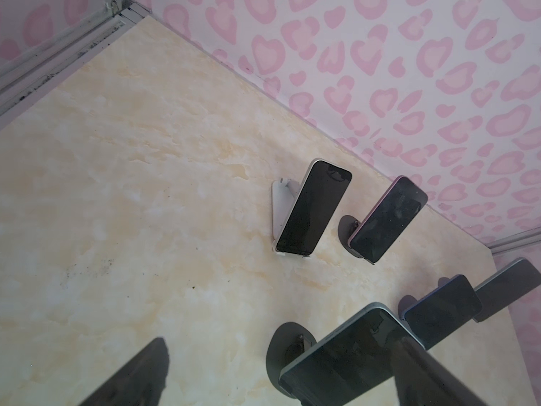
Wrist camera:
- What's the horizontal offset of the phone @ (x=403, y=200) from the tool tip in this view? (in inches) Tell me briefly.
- Probably 8.5 inches right.
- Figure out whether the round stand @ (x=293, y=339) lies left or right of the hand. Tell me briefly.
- Right, that's it.
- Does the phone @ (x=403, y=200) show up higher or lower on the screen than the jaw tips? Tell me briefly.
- The phone @ (x=403, y=200) is higher in the picture.
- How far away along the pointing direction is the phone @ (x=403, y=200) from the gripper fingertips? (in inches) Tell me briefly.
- Around 12.4 inches to go.
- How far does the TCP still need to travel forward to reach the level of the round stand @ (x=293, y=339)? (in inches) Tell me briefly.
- 6.8 inches along the approach axis.
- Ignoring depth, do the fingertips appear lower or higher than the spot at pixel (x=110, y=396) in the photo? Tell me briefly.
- The fingertips are higher in the photo.
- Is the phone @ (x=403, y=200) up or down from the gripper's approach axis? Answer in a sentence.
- In gripper coordinates, pointing straight at the phone @ (x=403, y=200) requires the gripper to move down.
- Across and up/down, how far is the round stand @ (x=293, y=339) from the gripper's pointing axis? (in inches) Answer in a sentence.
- It's 0.8 inches right and 8.5 inches down in the gripper's frame.
